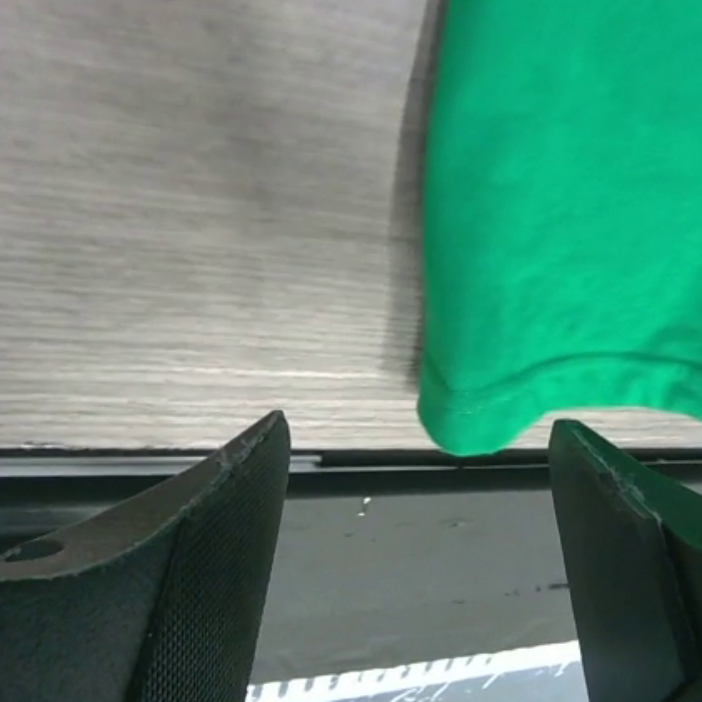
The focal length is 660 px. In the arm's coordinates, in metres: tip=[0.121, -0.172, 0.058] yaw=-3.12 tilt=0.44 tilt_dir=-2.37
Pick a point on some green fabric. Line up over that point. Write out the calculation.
Green fabric: at (697, 157)
Where the gripper would land: (370, 330)
Gap right in the picture ≈ 0.096 m
Gap up in the picture ≈ 0.042 m
Picture right, in the arm's axes = (cos(yaw), sin(yaw)) = (cos(-3.12), sin(-3.12)) = (-1.000, -0.022)
Picture up, in the arm's axes = (-sin(yaw), cos(yaw)) = (0.022, -1.000)
Move = gap right × picture right + gap up × picture up = 0.096 × (-1.000, -0.022) + 0.042 × (0.022, -1.000) = (-0.095, -0.044) m
Target = tip + move = (0.121, -0.172) + (-0.095, -0.044) = (0.026, -0.216) m
Length of the move = √((-0.095)² + (-0.044)²) = 0.105 m
Lined up before moving (within 0.02 m)? 0.105 ≥ 0.02, so no
